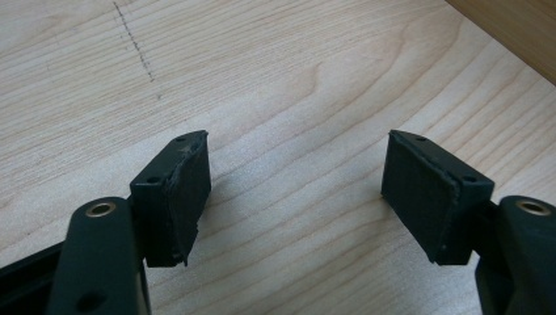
I'd like the distance from the camera to the point at (536, 292).
Answer:
1.7 inches
How far into the scene is the point at (39, 47), counting from the camera?
Answer:
5.4 inches
What distance separates the point at (433, 285) from the camera?
Answer:
3.6 inches
Estimate the camera's range to the point at (209, 206).
Answer:
4.1 inches
distance camera the point at (269, 145)
Answer:
4.5 inches
Work out which of the point at (510, 145) and the point at (433, 298) is closer to the camera.
Answer:
The point at (433, 298)
I'd like to know the distance between the point at (433, 298) and the point at (209, 206).
Answer:
3.2 inches
